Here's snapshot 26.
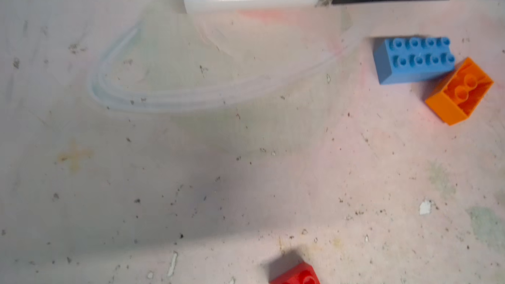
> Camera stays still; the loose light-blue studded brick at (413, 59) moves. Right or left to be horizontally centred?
Left.
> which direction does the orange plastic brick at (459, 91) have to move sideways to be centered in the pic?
Left.
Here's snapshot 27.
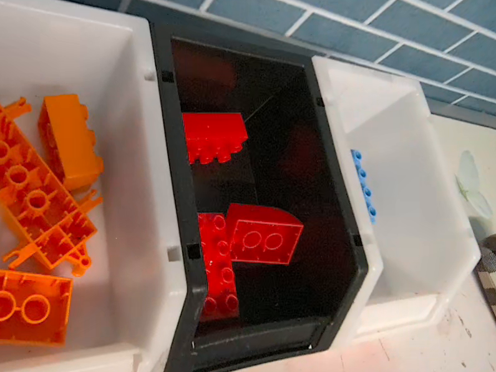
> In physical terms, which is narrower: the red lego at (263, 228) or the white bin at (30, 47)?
The red lego.
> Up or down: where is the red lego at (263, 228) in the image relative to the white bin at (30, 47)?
Down.
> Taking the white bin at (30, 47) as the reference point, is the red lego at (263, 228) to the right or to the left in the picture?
Right.
